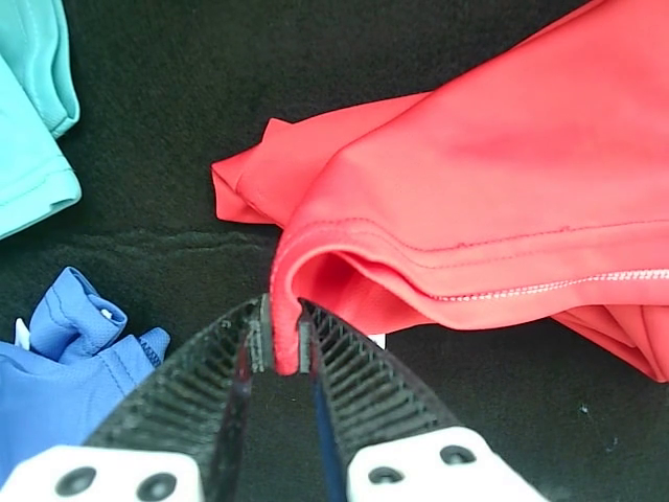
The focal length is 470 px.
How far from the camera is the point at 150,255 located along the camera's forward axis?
24.5cm

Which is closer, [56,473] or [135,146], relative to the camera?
[56,473]

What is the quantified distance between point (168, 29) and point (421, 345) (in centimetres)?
20.6

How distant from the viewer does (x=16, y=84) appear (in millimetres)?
205

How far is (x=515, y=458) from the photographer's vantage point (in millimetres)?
280

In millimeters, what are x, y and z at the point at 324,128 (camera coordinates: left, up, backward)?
(-1, 52, -211)

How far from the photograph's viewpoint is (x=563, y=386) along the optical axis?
0.27 meters

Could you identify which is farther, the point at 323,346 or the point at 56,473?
the point at 323,346

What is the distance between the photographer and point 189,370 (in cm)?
9.9

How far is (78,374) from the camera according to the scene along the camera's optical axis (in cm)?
21.4

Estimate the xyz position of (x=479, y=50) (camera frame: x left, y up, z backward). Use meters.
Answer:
(-0.072, 0.089, -0.220)

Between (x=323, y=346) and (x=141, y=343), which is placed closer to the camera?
(x=323, y=346)

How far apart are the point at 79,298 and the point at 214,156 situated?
0.09 m

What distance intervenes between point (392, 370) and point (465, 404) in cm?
19.8

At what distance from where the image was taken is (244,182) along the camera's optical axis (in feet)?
0.70

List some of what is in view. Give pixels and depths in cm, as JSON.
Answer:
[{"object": "teal shirt", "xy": [32, 115], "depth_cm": 20.7}, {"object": "crumpled blue shirt", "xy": [62, 366], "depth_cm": 21.6}]

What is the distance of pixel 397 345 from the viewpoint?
10.55 inches

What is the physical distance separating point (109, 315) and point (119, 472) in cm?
16.2
